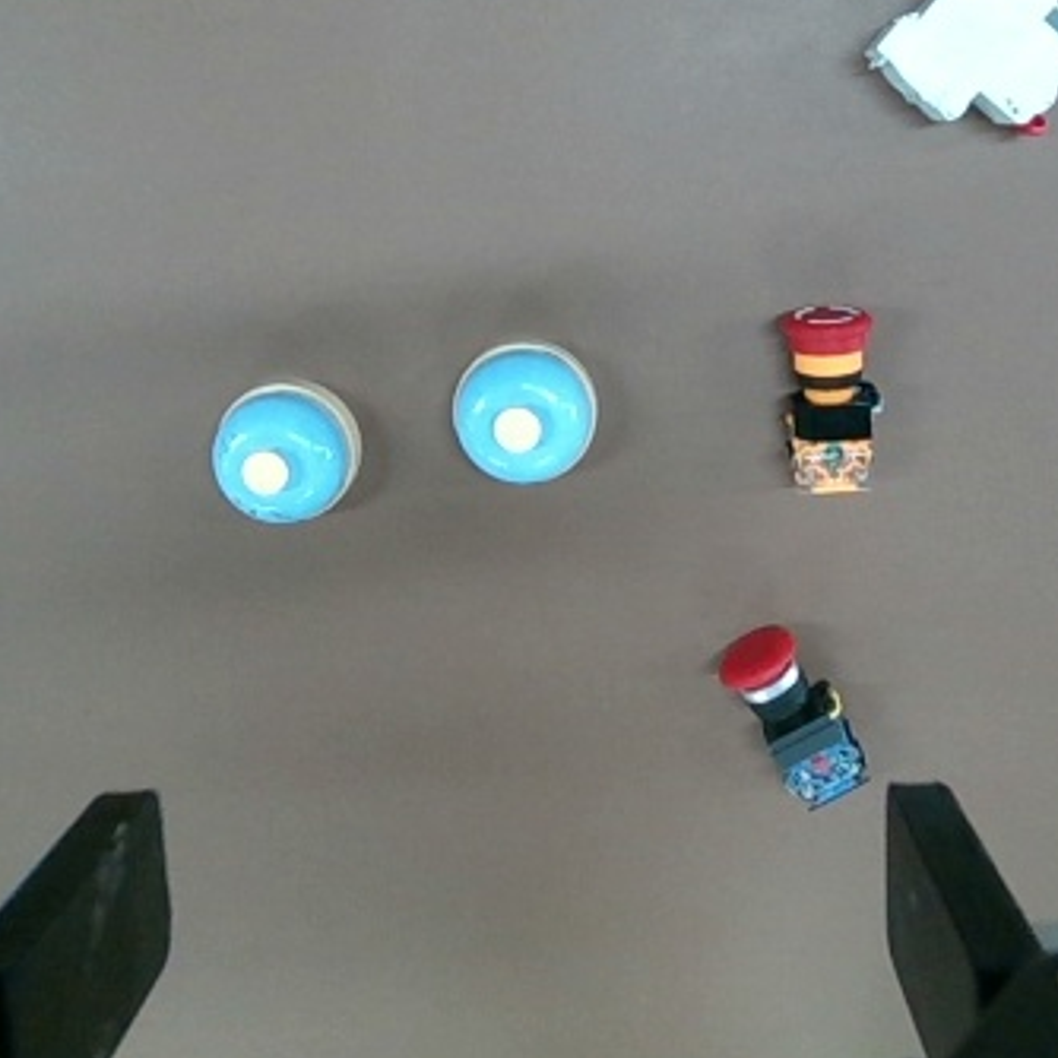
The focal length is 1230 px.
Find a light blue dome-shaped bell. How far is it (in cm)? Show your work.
Location: (524, 407)
Opposite edges: (524, 343), (524, 483)
Size in pixels = 483 − 343 = 140 px
Actual size ≈ 5.9 cm
Depth = focal length × actual size / size in pixels = 1230 × 5.9 / 140 = 51.8 cm
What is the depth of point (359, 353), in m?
0.553
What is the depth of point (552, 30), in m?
0.522
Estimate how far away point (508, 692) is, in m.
0.579
